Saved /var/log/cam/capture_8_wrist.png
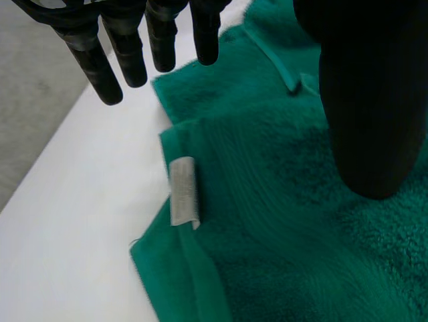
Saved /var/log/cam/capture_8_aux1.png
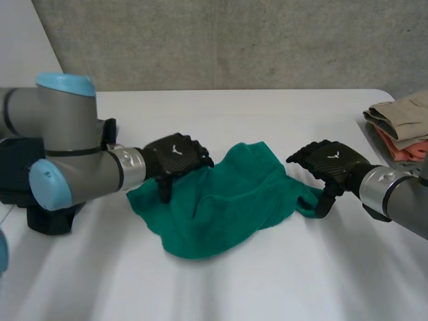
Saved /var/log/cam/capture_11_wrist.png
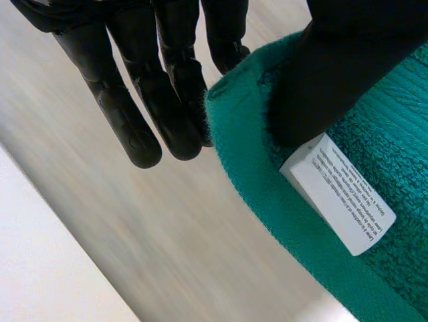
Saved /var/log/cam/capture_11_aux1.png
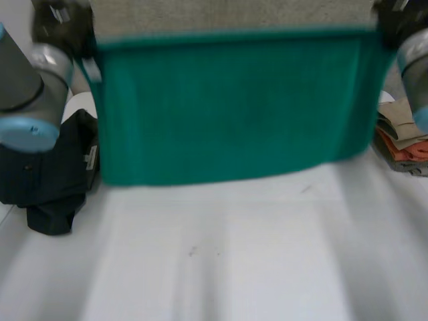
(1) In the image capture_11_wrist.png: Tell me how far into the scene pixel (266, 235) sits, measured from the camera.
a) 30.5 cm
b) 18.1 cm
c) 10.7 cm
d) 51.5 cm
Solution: d
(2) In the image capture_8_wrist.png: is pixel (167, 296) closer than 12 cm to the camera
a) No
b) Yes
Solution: a
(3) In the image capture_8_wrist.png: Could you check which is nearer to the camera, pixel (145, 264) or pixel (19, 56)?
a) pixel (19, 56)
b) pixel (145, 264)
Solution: b
